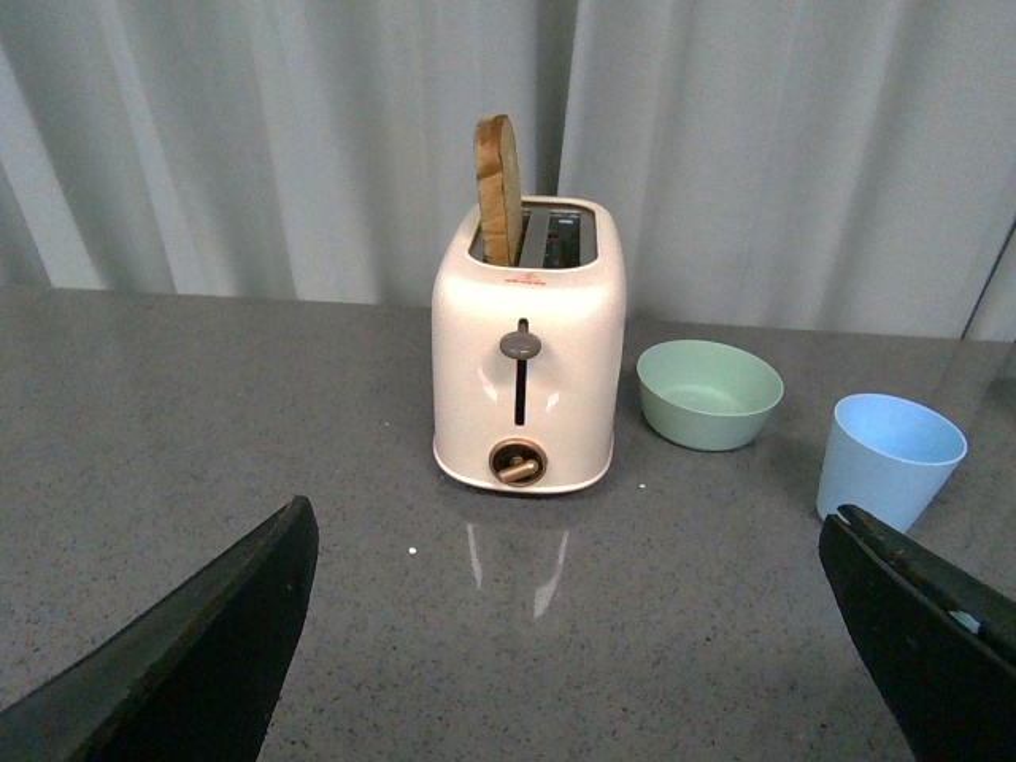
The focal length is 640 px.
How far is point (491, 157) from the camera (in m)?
0.409
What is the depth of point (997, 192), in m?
0.616
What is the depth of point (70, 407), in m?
0.552
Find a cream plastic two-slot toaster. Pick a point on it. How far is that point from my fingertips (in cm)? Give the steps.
Where the fingertips would meet: at (562, 523), depth ≈ 10.2 cm
Cream plastic two-slot toaster: at (527, 337), depth ≈ 36.9 cm
Ahead = object depth − fingertip depth = 36.9 − 10.2 = 26.7 cm
Right of the fingertips ≈ 0.3 cm
Down from the fingertips ≈ -5.2 cm
Straight-line distance = √(ahead² + right² + down²) = √(26.7² + 0.3² + (-5.2)²) = 27.2 cm
